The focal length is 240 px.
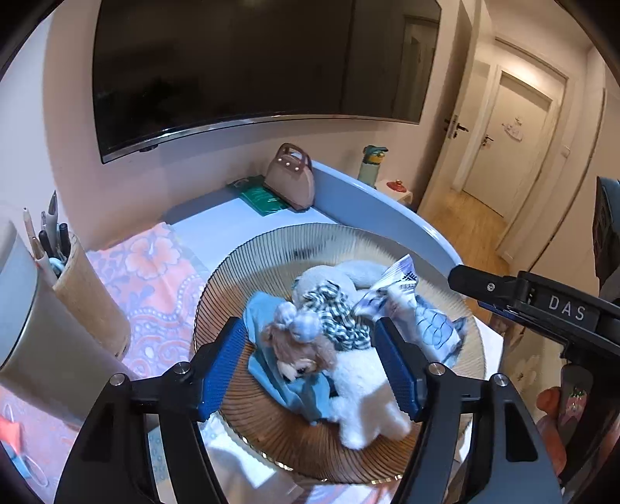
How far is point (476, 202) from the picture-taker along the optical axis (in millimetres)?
2896

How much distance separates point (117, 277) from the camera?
0.248 meters

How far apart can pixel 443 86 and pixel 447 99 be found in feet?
0.656

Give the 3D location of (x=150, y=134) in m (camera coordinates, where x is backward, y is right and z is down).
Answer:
(-0.206, -0.184, -0.145)

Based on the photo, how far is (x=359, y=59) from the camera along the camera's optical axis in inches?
14.06

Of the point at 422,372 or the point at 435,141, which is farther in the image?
the point at 435,141

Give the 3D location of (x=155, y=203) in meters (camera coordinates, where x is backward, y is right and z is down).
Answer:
(-0.358, -0.272, -0.099)

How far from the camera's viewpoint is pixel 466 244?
1976 millimetres

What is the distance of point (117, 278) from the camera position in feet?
0.806

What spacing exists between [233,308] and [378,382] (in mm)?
142

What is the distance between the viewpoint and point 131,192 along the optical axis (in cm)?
30.8

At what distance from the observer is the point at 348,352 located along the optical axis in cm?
19.3

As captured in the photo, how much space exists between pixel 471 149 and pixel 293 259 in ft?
11.540

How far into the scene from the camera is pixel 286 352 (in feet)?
0.553

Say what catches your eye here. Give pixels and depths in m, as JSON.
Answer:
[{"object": "table", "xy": [217, 225], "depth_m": 0.372}, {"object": "ribbed amber plate", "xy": [248, 268], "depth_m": 0.240}, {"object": "cream plush", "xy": [333, 273], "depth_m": 0.247}, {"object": "plush doll", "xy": [306, 359], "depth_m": 0.162}, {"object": "checked scarf", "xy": [341, 318], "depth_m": 0.204}, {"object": "blue cloth", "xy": [271, 361], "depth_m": 0.187}]

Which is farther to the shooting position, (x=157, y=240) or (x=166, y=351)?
(x=157, y=240)

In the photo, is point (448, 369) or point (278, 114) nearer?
point (448, 369)

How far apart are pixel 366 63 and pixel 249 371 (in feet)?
1.921
